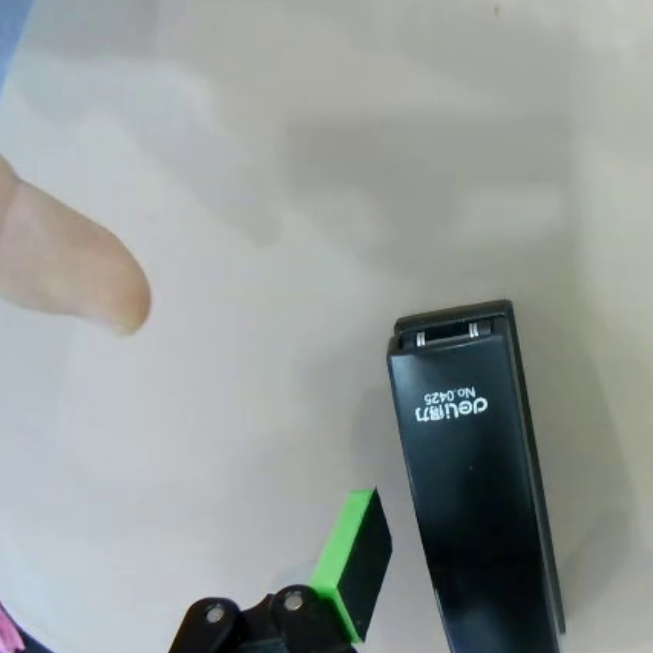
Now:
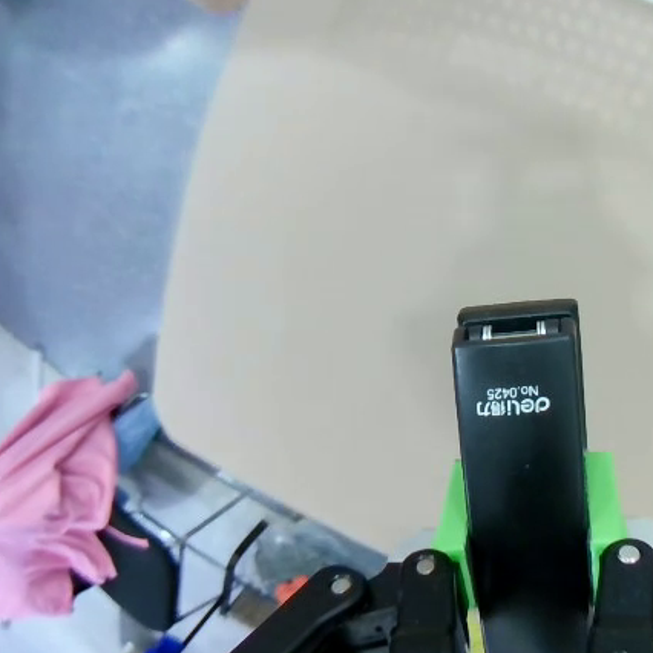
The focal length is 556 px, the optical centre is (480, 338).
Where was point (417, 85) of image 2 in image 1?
[384, 31]
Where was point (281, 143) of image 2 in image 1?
[99, 159]
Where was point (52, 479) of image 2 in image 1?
out of view
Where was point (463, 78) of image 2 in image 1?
[490, 22]
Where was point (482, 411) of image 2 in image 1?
moved
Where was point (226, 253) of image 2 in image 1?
[24, 370]
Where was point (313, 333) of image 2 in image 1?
[181, 526]
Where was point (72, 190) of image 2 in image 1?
out of view
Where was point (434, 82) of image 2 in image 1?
[423, 25]
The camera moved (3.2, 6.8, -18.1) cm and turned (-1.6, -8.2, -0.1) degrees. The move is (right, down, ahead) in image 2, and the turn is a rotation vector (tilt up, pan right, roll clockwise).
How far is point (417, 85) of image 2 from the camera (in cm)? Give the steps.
In image 1: (384, 31)
Lens distortion: too large to triangulate
Depth by eye ≈ 31.3 cm
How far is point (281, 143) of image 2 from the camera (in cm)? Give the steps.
In image 1: (99, 159)
Lens distortion: too large to triangulate
Depth by eye ≈ 33.6 cm
